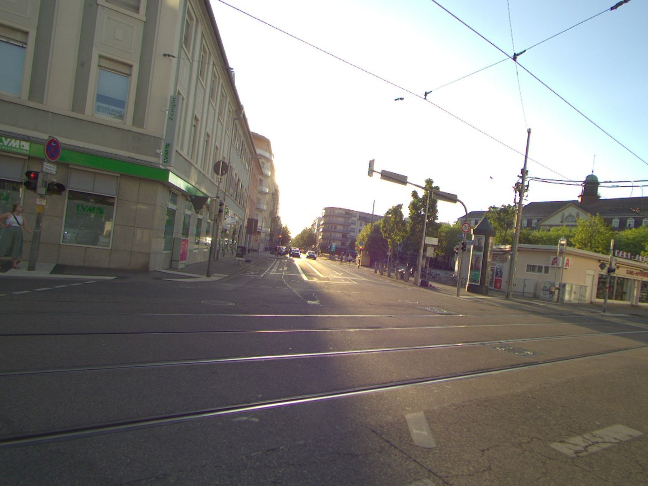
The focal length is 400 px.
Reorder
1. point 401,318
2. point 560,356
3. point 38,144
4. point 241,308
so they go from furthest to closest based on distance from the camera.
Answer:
1. point 38,144
2. point 401,318
3. point 241,308
4. point 560,356

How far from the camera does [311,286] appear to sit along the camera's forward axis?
19451 mm

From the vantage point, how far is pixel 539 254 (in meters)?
30.6

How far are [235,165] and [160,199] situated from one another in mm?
18886

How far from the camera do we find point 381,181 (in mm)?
21154

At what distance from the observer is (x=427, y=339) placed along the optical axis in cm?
828

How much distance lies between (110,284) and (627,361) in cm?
1319

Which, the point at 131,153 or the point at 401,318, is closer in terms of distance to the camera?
the point at 401,318

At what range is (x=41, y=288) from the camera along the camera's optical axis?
9734mm

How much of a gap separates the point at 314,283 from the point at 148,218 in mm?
9331

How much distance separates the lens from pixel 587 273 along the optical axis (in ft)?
101

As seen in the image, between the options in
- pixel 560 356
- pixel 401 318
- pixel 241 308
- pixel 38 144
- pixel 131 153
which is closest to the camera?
pixel 560 356

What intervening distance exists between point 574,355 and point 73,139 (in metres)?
16.0

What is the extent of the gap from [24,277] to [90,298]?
3684mm

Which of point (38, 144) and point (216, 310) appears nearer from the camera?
point (216, 310)

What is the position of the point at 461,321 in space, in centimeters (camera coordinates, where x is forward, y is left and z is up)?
(1176, -416, -228)

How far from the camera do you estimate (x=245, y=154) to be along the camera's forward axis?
39395 millimetres

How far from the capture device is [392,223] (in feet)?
134

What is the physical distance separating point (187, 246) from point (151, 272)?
3.81 m

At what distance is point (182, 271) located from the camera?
18366 millimetres

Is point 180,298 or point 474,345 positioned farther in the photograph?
point 180,298

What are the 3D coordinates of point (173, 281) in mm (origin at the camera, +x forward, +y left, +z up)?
(14577, 5319, -1316)

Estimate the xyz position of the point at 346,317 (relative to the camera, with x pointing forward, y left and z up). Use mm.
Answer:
(10111, -577, -1829)
